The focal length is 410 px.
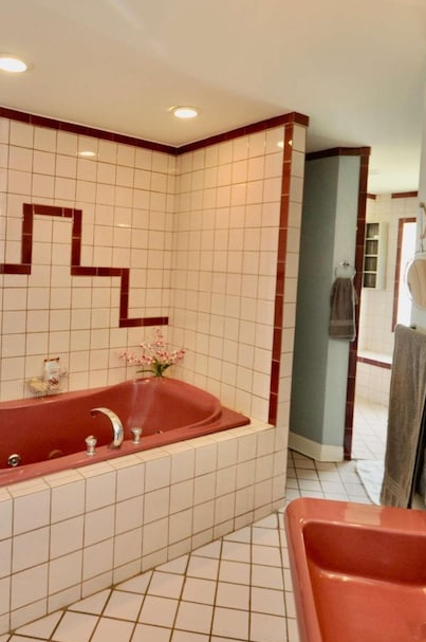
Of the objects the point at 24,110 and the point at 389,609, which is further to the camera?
the point at 24,110

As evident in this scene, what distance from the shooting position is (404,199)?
452cm

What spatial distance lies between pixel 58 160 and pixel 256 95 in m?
1.37

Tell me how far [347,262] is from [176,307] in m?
1.38

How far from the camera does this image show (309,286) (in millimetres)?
3361

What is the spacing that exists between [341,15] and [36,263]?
2170 mm

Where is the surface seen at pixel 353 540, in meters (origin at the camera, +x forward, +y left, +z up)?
(1.25, -0.38, -0.59)

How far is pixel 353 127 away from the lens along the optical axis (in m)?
2.52

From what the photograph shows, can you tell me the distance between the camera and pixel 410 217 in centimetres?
448

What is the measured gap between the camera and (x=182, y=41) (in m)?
1.48

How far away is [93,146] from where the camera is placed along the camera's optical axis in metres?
2.67

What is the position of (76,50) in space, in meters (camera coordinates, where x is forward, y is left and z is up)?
(1.55, 0.58, 1.15)

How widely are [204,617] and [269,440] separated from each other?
2.98ft

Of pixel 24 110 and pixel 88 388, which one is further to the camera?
pixel 88 388

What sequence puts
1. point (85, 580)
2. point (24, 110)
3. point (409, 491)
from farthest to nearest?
point (24, 110) → point (85, 580) → point (409, 491)

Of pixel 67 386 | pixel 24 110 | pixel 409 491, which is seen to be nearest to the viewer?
pixel 409 491

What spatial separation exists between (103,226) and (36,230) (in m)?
0.46

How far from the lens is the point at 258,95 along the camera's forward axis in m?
2.03

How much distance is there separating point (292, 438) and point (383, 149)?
7.95 feet

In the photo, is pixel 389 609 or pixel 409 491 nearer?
pixel 389 609

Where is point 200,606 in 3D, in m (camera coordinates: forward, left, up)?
(2.00, 0.06, -1.21)

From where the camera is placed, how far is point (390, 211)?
182 inches

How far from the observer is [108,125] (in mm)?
2581
